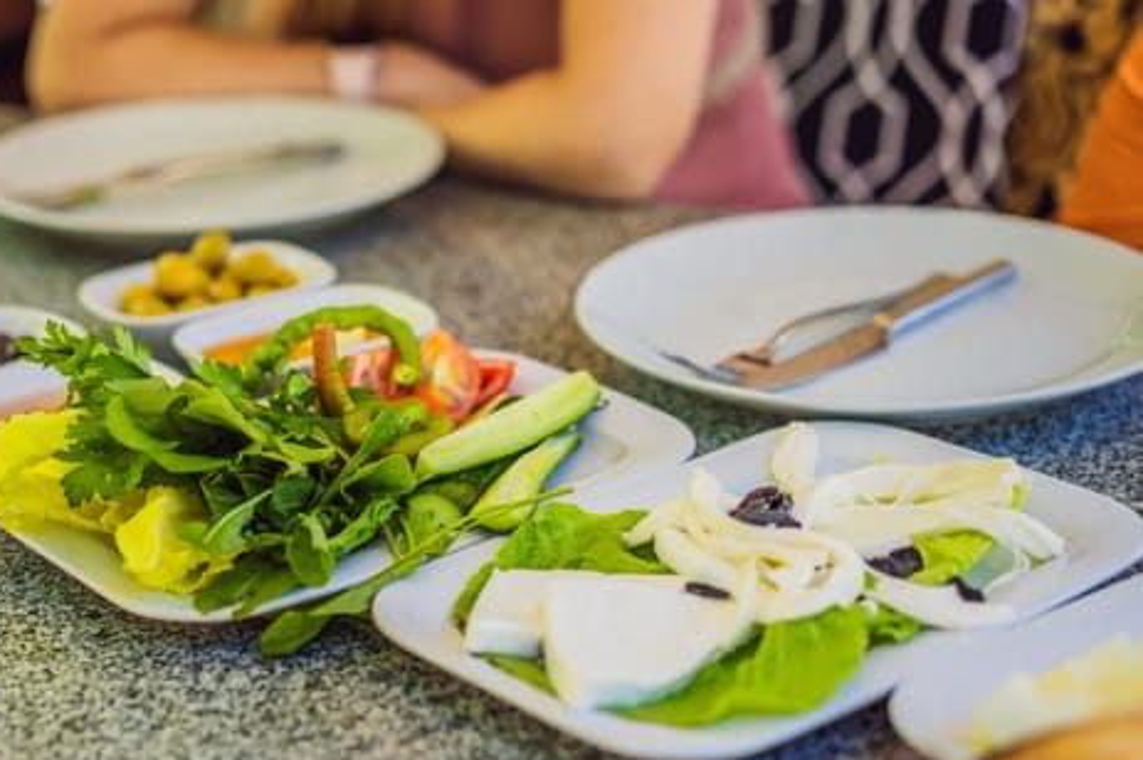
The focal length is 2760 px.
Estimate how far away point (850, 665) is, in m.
0.855
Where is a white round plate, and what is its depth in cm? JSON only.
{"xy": [206, 132], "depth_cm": 146.5}
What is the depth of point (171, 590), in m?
0.930
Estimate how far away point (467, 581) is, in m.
0.925
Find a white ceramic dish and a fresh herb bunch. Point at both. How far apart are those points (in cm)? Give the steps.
White ceramic dish: pixel (588, 465), depth ≈ 101.8 cm
Fresh herb bunch: pixel (253, 472), depth ≈ 93.6 cm
Difference in the image plane ≈ 11.6 cm
Depth difference = 101.8 - 93.6 = 8.2 cm
Total distance = √(difference in the image plane² + depth difference²) = √(11.6² + 8.2²) = 14.2 cm
